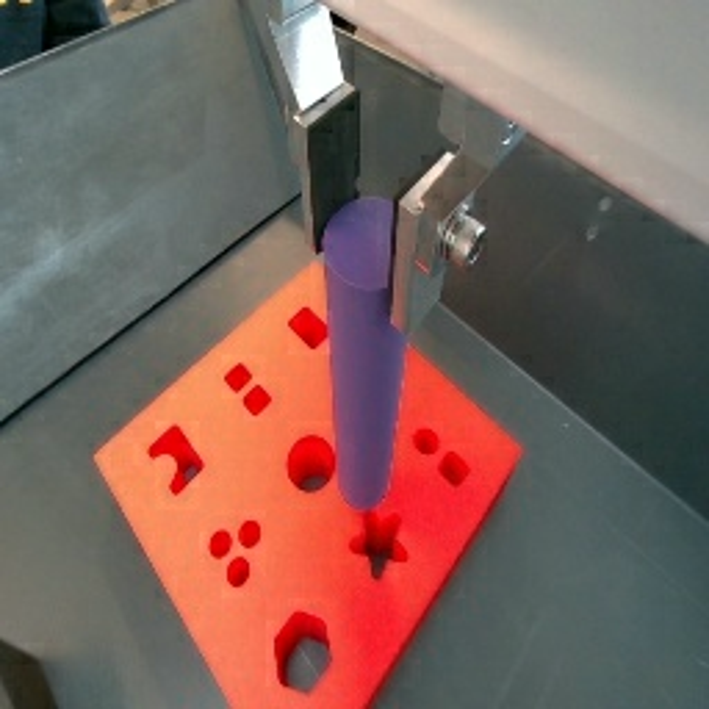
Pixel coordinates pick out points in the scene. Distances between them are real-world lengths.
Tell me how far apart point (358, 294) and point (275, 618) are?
7.57 inches

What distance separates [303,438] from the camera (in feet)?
1.070

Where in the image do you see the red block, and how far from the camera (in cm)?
[195, 513], 29.7 cm

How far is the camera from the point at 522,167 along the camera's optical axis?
1.174 feet

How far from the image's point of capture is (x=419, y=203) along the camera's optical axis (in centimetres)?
10.7

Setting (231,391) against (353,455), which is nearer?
(353,455)

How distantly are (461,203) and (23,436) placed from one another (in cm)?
43.0

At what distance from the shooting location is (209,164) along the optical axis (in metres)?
0.498

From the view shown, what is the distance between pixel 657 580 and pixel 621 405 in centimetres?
10.3

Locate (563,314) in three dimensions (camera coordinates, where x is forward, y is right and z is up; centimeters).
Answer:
(37.3, 18.8, 2.6)

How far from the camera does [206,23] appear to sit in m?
0.507

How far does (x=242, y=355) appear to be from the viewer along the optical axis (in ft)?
1.194

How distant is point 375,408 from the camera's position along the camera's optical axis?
188 mm

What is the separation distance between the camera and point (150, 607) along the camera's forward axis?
1.031 feet

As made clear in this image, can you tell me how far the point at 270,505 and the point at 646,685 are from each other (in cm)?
27.2

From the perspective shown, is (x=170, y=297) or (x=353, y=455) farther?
(x=170, y=297)

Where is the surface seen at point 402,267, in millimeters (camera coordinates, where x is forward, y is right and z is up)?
(119, 15, 18)

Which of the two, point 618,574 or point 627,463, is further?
point 627,463
